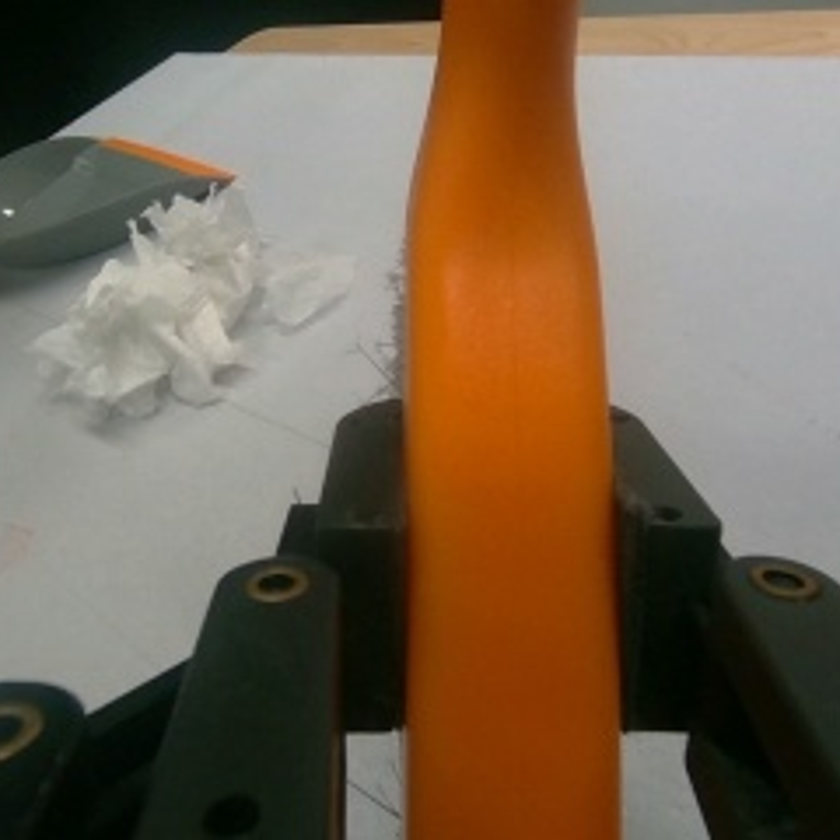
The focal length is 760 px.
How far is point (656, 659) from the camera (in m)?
0.078
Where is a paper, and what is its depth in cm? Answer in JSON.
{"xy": [141, 344], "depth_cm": 31.2}
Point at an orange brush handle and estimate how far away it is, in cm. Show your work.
Position in the image: (512, 610)
Edge pixels: (407, 420), (607, 420)
Size in the image = 607 - 407 = 200 px
True size ≈ 2.2 cm
Distance = focal length * true size / size in the image = 760 * 2.2 / 200 = 8.4 cm
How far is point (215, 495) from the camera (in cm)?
27.4
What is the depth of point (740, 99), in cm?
35.9
